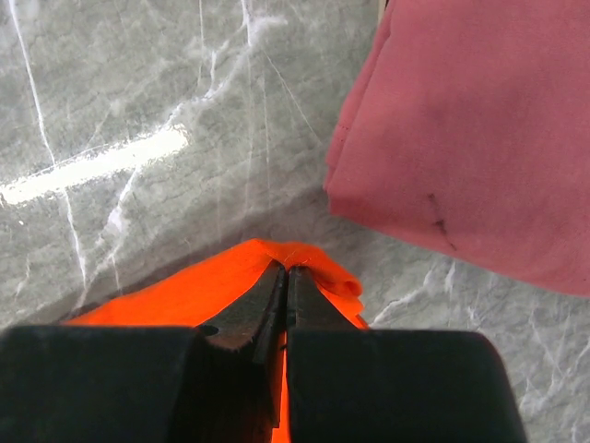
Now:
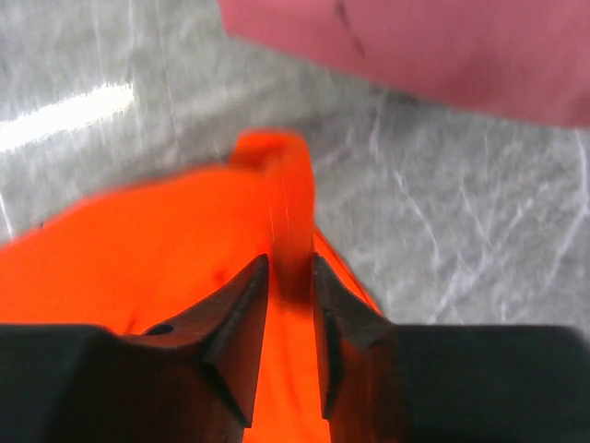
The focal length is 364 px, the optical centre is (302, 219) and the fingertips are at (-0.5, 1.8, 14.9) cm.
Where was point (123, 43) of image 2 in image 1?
[237, 211]
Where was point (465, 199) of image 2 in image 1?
[534, 330]
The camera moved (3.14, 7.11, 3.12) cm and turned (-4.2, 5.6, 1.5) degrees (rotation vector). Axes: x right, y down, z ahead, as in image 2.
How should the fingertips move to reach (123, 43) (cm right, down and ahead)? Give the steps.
Match in image 1: (237, 211)
Lens distortion: small
With the camera's turn undone = (237, 211) rotated by (4.2, -5.6, -1.5) degrees = (199, 186)
Shift in y = 186 - 43 = 143 px
Pixels from centre = 186 - 219 = -33 px
Depth = (focal length · move down - pixels from centre · move ahead) / shift = (364 · 7.11 - (-33) · 3.12) / 143 = (2588.04 - (-102.96)) / 143 = 2691 / 143 = 18.8 cm
Right of the camera ≈ -9.4 cm
Down from the camera ≈ -9.2 cm
From the fingertips = (right, down, depth) - fingertips = (-9.4, -9.2, 18.8) - (-0.5, 1.8, 14.9) = (-8.9, -11.0, 3.9) cm
Is that point where the fingertips would close? no
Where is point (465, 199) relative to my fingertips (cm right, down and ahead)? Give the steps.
Match in image 1: (534, 330)
Lens distortion: small
With the camera's turn undone = (534, 330) rotated by (4.2, -5.6, -1.5) degrees = (485, 291)
Shift in y = 291 - 199 = 92 px
Pixels from centre = 291 - 219 = 72 px
Depth = (focal length · move down - pixels from centre · move ahead) / shift = (364 · 7.11 - 72 · 3.12) / 92 = (2588.04 - 224.64) / 92 = 2363.4 / 92 = 25.7 cm
Right of the camera = (x - centre x) · depth / focal length = (465 - 302) · 25.7 / 364 = 11.5 cm
Down from the camera = (y - centre y) · depth / focal length = (199 - 219) · 25.7 / 364 = -1.4 cm
From the fingertips = (right, down, depth) - fingertips = (11.5, -1.4, 25.7) - (-0.5, 1.8, 14.9) = (12.0, -3.2, 10.8) cm
Is that point where the fingertips would close? no
